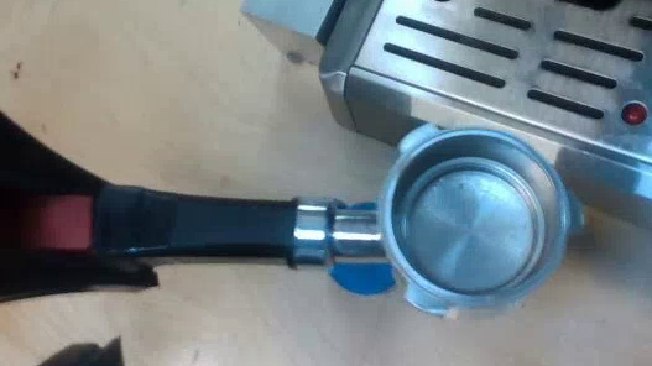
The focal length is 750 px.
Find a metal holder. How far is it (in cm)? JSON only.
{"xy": [476, 220], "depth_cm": 25.1}
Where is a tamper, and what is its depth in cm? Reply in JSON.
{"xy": [359, 278], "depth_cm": 40.2}
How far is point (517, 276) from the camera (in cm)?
24.2
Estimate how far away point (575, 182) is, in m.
0.355
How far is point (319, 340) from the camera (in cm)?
41.6
